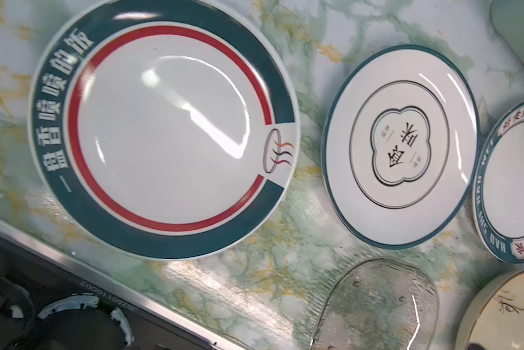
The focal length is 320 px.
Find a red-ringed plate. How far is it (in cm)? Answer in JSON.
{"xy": [164, 121], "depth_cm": 24.7}
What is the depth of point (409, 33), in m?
0.313
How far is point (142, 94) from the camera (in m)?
0.239
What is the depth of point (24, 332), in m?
0.150
